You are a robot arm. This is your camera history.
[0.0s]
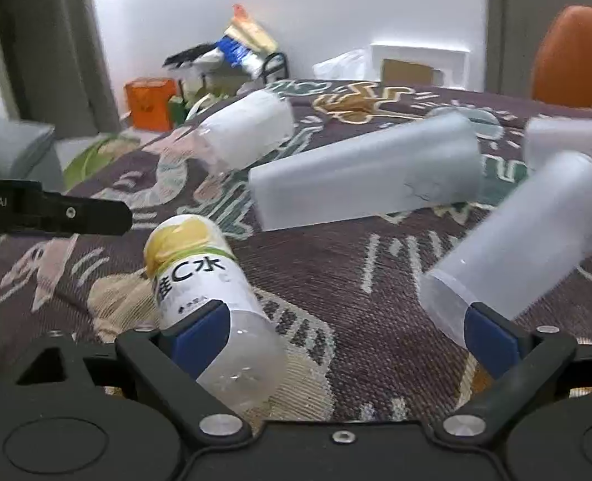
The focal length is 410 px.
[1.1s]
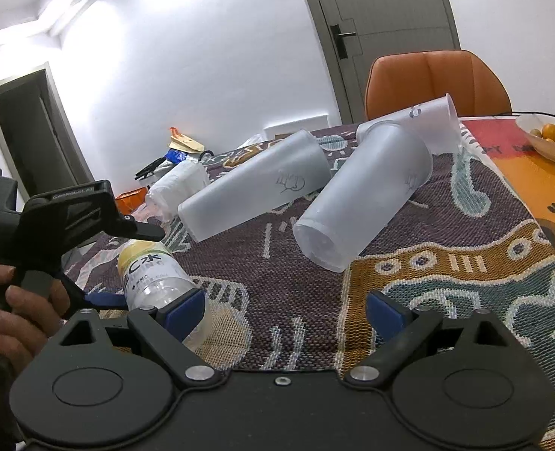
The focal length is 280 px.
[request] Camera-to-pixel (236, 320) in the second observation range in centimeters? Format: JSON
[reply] {"value_cm": 21.4}
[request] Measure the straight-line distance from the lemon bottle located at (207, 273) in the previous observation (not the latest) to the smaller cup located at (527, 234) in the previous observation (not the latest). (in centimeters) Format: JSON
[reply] {"value_cm": 19.0}
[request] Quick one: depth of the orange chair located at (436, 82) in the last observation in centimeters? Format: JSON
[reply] {"value_cm": 68.0}
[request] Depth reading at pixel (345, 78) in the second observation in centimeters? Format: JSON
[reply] {"value_cm": 155.3}
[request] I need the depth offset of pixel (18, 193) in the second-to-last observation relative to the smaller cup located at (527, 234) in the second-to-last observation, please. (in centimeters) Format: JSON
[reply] {"value_cm": -8.4}
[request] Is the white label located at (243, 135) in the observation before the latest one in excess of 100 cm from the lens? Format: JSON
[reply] {"value": false}
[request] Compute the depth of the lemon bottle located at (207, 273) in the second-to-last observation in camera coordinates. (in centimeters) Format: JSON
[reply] {"value_cm": 23.1}
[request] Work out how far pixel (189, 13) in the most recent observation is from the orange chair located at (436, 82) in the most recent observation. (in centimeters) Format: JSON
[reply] {"value_cm": 173.7}
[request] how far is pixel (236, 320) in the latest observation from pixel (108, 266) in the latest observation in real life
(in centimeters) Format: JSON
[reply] {"value_cm": 27.1}
